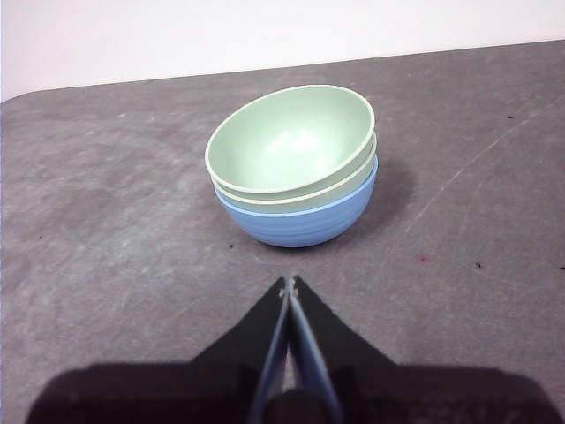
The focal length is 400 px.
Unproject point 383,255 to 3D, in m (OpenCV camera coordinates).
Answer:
(0.073, 0.035, 0.307)

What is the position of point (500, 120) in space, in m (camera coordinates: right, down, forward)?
(0.235, -0.100, 0.445)

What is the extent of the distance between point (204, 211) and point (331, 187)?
175 mm

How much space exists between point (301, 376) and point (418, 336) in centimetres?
16.2

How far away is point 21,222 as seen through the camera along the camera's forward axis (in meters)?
0.443

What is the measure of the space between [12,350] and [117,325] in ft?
0.259

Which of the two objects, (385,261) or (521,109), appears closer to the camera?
(385,261)

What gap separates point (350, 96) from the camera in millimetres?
323

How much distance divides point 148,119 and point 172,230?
339 mm

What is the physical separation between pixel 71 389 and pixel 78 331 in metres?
0.283

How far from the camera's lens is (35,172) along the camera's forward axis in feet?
1.808

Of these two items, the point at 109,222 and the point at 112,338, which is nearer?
the point at 112,338

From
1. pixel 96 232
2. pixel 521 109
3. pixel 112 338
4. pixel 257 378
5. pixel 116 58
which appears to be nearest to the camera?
pixel 257 378

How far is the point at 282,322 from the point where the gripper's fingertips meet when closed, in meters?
0.027

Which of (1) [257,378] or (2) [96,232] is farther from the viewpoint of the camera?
(2) [96,232]

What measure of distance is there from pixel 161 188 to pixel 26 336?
0.667 ft

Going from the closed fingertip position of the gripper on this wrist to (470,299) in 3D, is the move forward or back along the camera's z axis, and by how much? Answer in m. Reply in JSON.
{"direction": "forward", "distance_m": 0.127}

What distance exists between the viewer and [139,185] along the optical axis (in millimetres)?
470

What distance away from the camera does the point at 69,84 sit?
0.914 meters

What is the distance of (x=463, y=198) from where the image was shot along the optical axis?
1.135 ft

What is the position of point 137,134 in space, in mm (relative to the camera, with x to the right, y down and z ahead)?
(-231, -115, 607)

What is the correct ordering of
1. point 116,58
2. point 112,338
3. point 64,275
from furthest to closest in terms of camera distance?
point 116,58 > point 64,275 > point 112,338

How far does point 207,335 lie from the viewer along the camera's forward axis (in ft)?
0.900

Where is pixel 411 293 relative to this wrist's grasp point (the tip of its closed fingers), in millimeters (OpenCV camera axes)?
(84, 31, 139)

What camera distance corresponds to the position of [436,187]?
14.41 inches

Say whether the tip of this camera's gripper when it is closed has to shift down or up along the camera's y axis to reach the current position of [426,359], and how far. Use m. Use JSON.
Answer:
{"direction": "down", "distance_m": 0.061}

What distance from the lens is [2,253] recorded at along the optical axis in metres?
0.399
